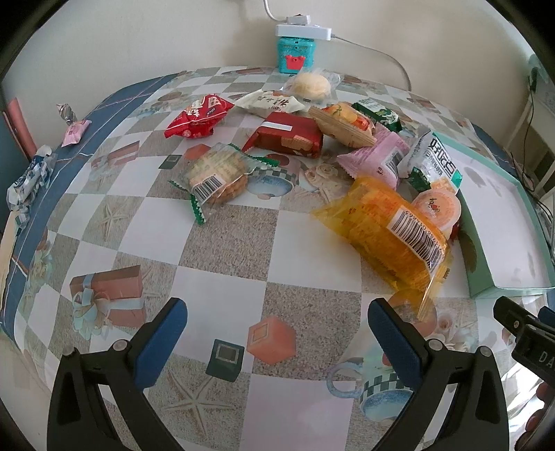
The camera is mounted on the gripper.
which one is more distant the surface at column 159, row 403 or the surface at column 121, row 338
The surface at column 121, row 338
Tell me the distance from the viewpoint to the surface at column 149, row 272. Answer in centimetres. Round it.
Approximately 14 centimetres
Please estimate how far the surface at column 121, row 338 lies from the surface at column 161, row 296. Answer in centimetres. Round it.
Approximately 5 centimetres
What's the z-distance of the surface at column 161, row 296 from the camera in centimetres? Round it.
Approximately 13 centimetres
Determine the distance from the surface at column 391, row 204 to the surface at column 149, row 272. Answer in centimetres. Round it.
Approximately 18 centimetres
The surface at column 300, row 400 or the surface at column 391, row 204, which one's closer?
The surface at column 300, row 400
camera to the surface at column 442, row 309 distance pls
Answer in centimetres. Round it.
Approximately 13 centimetres
